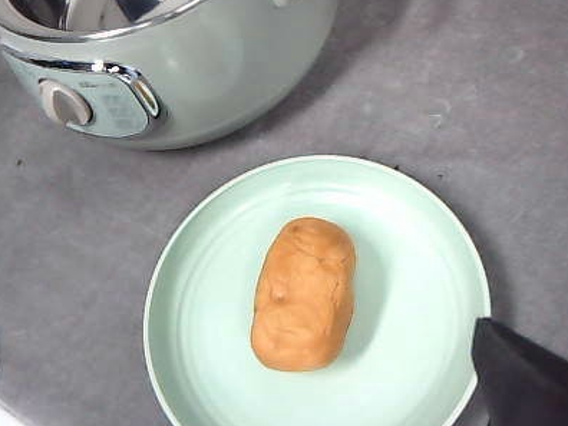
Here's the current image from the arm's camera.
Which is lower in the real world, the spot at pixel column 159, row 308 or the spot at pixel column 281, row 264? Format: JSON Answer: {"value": "spot at pixel column 159, row 308"}
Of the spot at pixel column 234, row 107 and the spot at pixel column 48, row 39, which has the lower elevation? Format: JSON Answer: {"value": "spot at pixel column 234, row 107"}
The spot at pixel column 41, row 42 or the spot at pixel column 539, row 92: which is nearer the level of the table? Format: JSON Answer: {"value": "spot at pixel column 539, row 92"}
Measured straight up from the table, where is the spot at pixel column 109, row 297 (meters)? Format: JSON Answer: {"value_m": 0.000}
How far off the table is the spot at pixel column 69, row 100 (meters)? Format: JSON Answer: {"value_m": 0.093}
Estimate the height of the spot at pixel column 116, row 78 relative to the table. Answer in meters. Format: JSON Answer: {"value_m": 0.108}
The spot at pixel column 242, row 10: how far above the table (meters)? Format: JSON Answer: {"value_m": 0.114}
